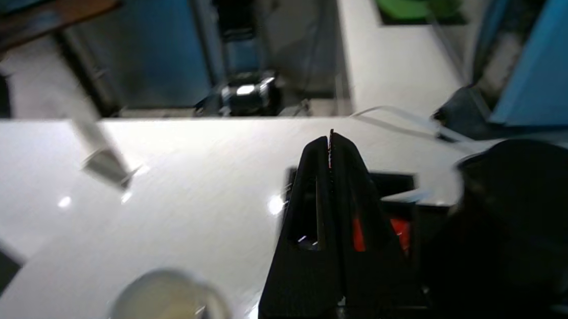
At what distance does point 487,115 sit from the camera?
541mm

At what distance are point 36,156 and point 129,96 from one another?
149.6 cm

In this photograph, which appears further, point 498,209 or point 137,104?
point 137,104

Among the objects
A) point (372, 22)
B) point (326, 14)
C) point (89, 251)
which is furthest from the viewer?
point (326, 14)

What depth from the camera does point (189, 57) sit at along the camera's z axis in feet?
6.061

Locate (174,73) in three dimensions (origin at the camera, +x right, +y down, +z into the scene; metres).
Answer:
(-0.623, -0.494, 1.916)

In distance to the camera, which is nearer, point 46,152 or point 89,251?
point 89,251

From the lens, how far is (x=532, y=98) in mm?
497

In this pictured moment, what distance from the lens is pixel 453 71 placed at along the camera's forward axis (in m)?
0.709

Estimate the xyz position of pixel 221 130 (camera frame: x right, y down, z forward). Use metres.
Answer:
(-0.120, -0.057, 0.648)

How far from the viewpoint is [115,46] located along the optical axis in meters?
1.770

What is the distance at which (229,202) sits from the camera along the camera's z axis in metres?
0.521

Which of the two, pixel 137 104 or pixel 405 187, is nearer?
pixel 405 187

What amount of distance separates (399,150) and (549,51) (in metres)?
0.253

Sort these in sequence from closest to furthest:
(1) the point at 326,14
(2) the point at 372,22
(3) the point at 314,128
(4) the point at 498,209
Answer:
(4) the point at 498,209 < (3) the point at 314,128 < (2) the point at 372,22 < (1) the point at 326,14

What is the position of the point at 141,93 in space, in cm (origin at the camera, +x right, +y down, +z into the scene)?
(-84.3, -39.3, 200.6)

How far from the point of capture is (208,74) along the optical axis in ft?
6.359

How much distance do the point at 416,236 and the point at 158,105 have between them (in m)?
1.997

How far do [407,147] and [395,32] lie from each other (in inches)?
17.55

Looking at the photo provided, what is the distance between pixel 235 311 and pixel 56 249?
11.46 inches

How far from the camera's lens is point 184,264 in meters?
0.455

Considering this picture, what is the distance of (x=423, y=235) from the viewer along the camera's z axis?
42.2cm

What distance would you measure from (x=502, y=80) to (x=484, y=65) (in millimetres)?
62
